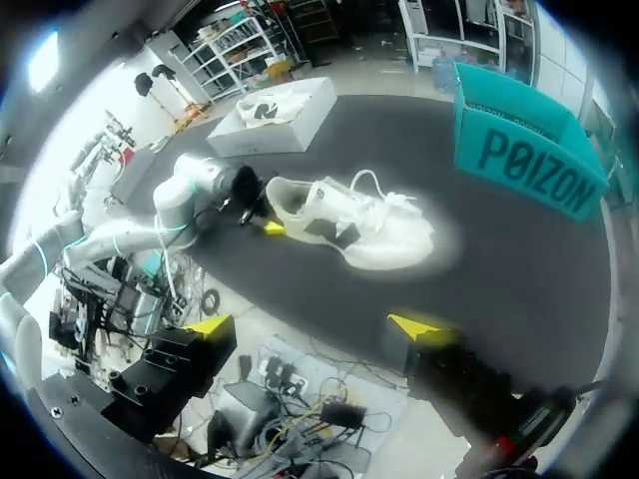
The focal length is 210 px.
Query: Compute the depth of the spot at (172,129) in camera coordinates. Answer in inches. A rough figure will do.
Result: About 130 inches.
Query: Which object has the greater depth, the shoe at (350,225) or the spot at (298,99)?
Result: The spot at (298,99).
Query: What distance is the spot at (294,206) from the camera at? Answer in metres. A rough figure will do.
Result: About 0.39 metres.
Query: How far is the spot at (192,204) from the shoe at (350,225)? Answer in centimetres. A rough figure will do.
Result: About 40 centimetres.
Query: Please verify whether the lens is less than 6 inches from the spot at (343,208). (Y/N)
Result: N.
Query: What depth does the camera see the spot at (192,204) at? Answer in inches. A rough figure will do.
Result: About 18 inches.
